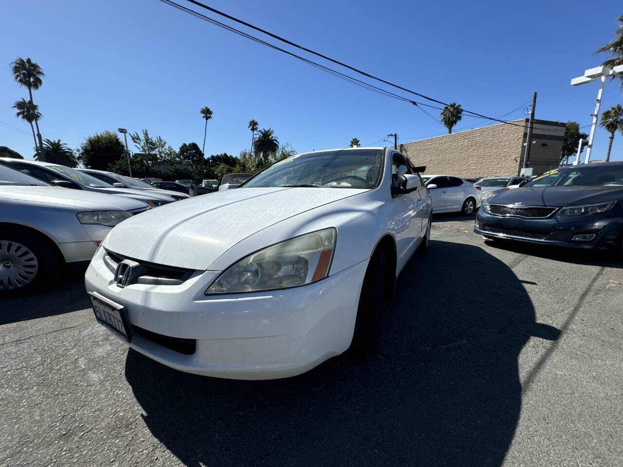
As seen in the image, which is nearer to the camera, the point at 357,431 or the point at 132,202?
the point at 357,431

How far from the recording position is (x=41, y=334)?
216cm

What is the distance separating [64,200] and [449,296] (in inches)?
161

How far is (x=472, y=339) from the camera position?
6.84 ft

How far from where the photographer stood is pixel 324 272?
132 centimetres

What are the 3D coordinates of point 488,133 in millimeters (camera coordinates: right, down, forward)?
(14919, -8475, 23422)

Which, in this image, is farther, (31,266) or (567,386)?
(31,266)

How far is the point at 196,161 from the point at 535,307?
245 ft

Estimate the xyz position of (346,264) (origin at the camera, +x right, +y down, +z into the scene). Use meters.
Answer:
(0.18, 0.16, 1.43)

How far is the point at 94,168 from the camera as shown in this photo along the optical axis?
127ft

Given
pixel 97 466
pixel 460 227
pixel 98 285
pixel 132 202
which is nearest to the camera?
pixel 97 466

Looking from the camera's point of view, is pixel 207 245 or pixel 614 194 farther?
pixel 614 194

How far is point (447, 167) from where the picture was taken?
27234 millimetres

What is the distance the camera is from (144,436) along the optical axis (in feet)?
4.30

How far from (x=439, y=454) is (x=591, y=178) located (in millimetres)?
5556

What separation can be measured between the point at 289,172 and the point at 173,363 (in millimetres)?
2088

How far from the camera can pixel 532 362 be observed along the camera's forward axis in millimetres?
1808

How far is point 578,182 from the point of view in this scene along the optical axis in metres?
4.59

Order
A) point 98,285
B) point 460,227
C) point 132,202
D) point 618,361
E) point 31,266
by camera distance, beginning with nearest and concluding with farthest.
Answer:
point 98,285
point 618,361
point 31,266
point 132,202
point 460,227

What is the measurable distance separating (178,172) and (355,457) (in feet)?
137

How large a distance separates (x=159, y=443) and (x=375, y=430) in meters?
1.00

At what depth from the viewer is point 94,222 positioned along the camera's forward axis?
287 cm

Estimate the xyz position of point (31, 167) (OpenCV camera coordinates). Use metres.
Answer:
(-4.61, -1.09, 4.57)
